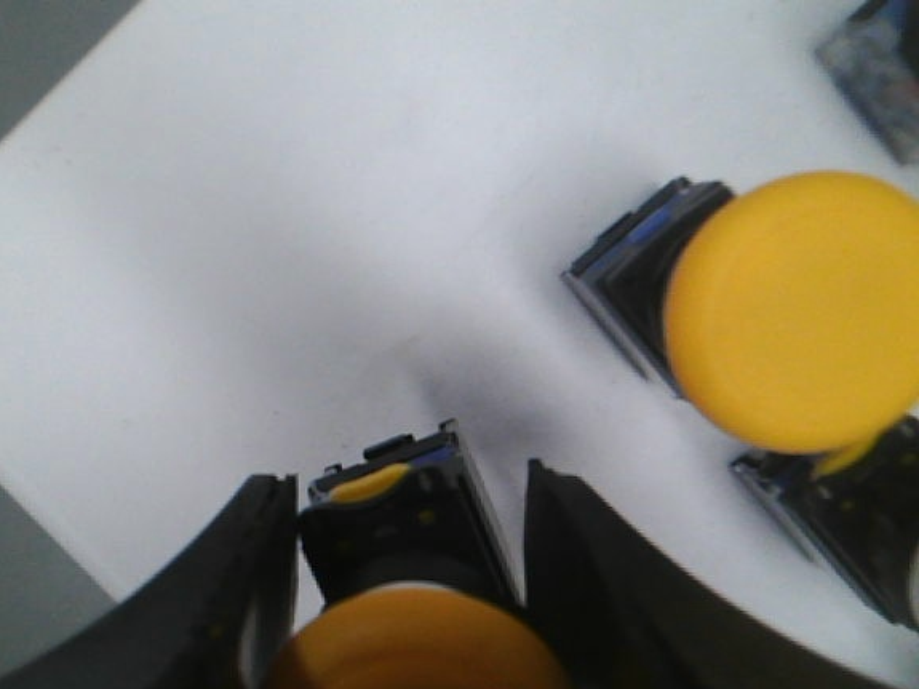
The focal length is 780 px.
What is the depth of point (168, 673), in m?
0.07
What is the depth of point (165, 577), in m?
0.09
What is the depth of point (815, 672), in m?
0.07
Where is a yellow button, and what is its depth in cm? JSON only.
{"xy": [793, 304], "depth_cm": 10.1}
